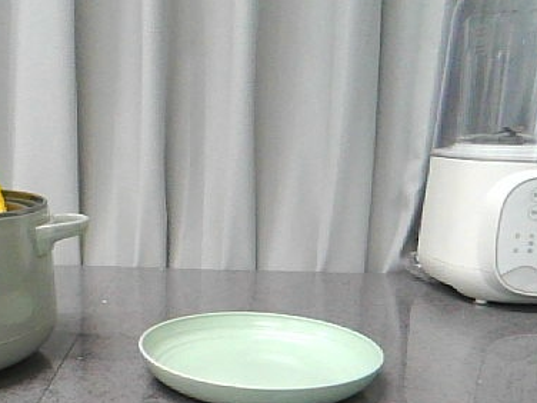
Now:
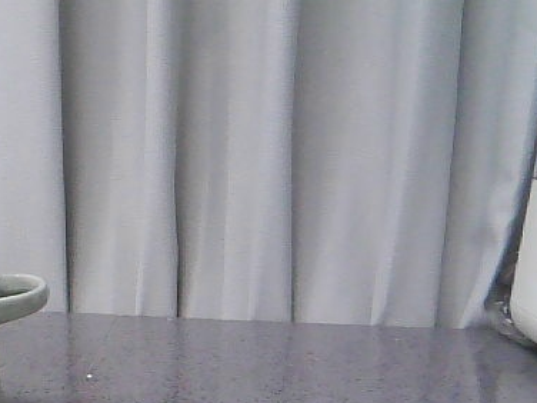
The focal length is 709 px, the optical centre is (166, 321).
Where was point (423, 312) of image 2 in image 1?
[356, 261]
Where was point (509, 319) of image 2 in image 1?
[418, 263]
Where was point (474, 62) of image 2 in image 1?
[390, 68]
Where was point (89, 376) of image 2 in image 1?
[104, 301]
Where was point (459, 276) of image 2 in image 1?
[382, 232]
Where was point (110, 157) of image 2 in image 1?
[113, 142]
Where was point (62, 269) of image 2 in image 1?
hidden
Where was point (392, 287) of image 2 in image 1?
[331, 242]
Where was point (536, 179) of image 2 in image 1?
[432, 156]
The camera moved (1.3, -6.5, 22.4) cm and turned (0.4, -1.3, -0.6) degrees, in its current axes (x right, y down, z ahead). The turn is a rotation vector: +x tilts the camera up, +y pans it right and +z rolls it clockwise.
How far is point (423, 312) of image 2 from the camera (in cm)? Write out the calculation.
Same point in image 1: (356, 261)
Lens distortion: small
Corrected for the turn = (356, 261) rotated by (-0.4, 1.3, 0.6) degrees = (374, 268)
Shift in x = 374 - 423 = -49 px
Pixels from centre = 374 - 166 = 208 px
Depth = (focal length × move right - pixels from centre × move ahead) / shift = (709 × 1.3 - 208 × 22.4) / (-49) = (921.7 - 4659.2) / (-49) = -3737.5 / (-49) = 76.3 cm
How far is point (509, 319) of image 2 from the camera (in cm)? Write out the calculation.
Same point in image 1: (418, 263)
Lens distortion: small
Corrected for the turn = (418, 263) rotated by (-0.4, 1.3, 0.6) degrees = (437, 270)
Shift in x = 437 - 509 = -72 px
Pixels from centre = 437 - 166 = 271 px
Depth = (focal length × move right - pixels from centre × move ahead) / shift = (709 × 1.3 - 271 × 22.4) / (-72) = (921.7 - 6070.4) / (-72) = -5148.7 / (-72) = 71.5 cm
